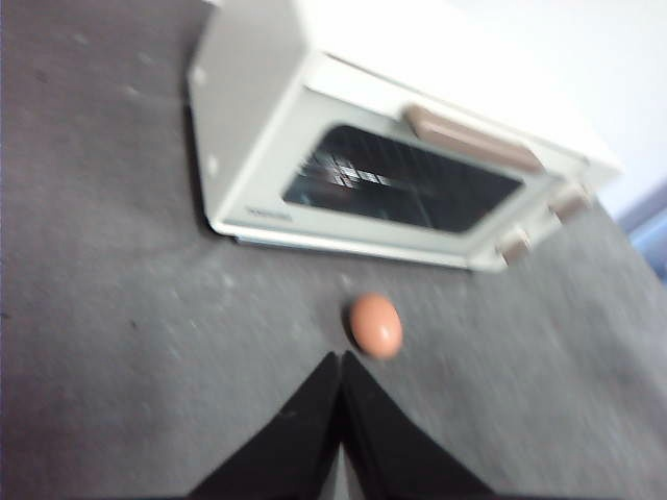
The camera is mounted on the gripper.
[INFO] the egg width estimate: 0.04 metres
